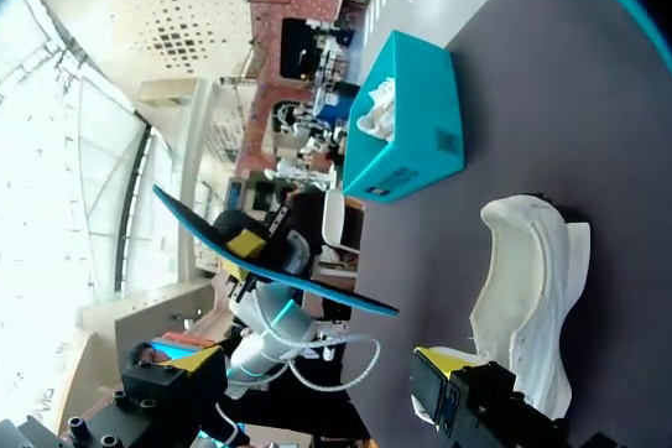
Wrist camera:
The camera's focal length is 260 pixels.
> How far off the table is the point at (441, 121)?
52 mm
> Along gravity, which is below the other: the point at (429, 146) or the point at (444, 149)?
the point at (444, 149)
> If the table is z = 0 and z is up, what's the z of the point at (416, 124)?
103 mm
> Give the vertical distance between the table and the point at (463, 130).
0 mm
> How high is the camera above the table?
284 mm
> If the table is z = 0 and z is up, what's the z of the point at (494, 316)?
88 mm
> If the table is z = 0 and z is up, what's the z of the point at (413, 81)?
106 mm
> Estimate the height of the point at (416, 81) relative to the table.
100 mm
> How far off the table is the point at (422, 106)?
90 mm
